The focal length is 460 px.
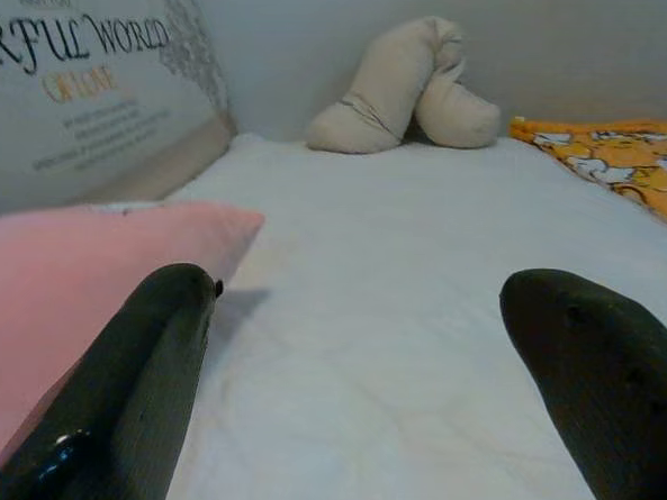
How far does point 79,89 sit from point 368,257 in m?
0.49

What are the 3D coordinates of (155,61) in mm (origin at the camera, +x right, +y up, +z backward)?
(-352, 374, -900)

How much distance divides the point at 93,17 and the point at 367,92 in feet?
1.91

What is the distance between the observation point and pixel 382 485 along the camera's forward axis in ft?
0.94

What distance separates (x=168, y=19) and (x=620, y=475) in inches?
44.69

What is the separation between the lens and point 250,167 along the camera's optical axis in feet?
3.22

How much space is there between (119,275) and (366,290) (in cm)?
27.8

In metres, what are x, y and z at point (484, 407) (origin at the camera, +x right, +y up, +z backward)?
(0.113, -0.119, -0.348)

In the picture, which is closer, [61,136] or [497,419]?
[497,419]

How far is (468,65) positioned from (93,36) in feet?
2.87

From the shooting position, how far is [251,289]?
0.51 metres

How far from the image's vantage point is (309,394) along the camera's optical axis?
0.36 metres

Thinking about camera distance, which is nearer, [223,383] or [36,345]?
[36,345]

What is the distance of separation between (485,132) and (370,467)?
92.6 cm

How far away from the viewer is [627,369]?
67 mm

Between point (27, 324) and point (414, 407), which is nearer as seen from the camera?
point (27, 324)

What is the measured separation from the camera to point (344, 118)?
1075mm

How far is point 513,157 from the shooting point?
39.52 inches

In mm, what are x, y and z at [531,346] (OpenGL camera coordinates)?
(40, -20, -94)

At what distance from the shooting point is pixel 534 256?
57.9 centimetres

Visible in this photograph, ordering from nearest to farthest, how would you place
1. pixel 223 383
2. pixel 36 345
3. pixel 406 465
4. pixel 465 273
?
pixel 36 345
pixel 406 465
pixel 223 383
pixel 465 273

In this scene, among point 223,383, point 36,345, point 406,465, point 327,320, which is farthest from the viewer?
point 327,320

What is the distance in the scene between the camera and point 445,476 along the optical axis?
0.29m
